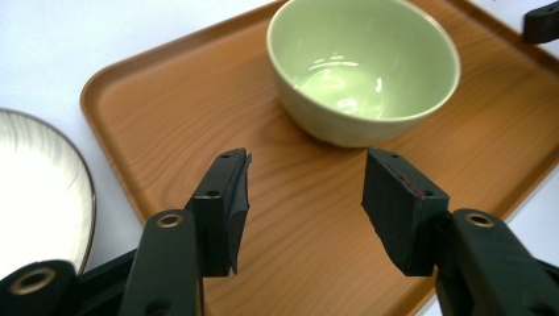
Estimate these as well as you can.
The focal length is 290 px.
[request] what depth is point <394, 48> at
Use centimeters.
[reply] Approx. 22.0 cm
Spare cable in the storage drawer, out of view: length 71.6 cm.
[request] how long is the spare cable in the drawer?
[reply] The spare cable is 71.6 cm long.
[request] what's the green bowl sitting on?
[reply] the brown wood-grain tray
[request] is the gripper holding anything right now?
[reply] No, the fingers are open with nothing between them.
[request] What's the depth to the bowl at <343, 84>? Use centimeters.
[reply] Approx. 23.9 cm
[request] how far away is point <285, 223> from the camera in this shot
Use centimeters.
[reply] Approx. 18.7 cm
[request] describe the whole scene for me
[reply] A wrist or gripper camera looks down at a white surface with a brown wood-grain tray on it, and a light green bowl sits on the tray. Part of a white round dish with a dark rim shows at the left edge. Two black gripper fingers come in from the bottom, and a bit of something black is at the top right.
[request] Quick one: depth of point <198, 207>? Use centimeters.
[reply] Approx. 7.3 cm
